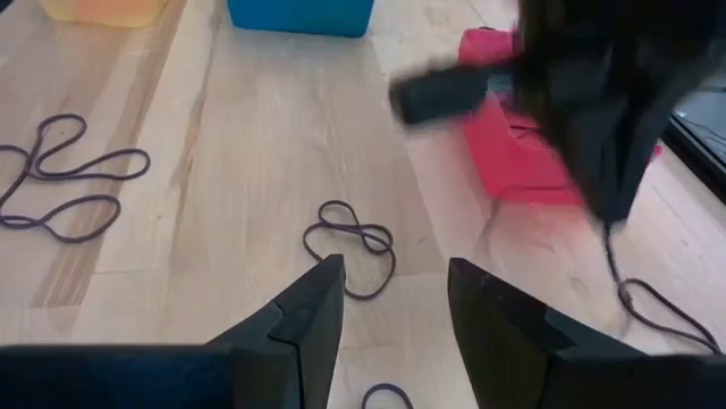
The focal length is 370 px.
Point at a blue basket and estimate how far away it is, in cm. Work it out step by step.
Location: (329, 17)
Opposite edges: (231, 18), (369, 18)
Apparent span = 369 - 231 = 138 px
Real span: about 16.6 cm
Distance = focal length * real span / apparent span = 370 * 16.6 / 138 = 44.5 cm
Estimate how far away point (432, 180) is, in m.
0.33
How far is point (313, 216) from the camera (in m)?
0.28
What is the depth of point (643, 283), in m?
0.28
